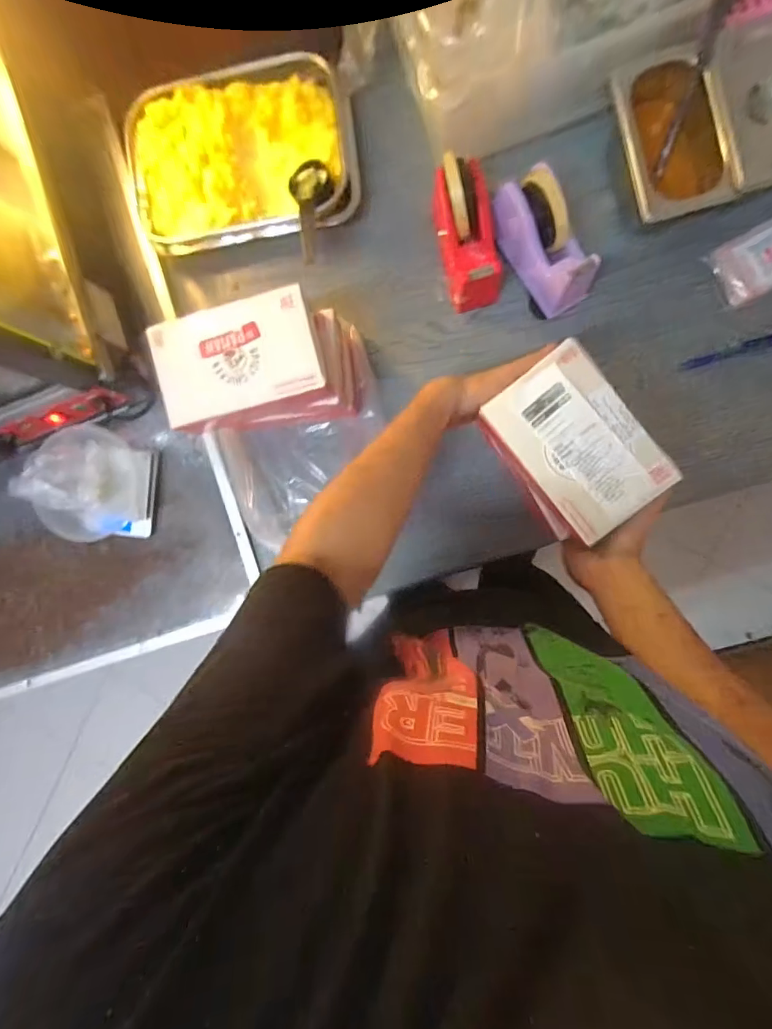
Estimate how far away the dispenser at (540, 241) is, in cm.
58.8
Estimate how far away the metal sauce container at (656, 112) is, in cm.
56.0
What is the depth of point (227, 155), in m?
0.606
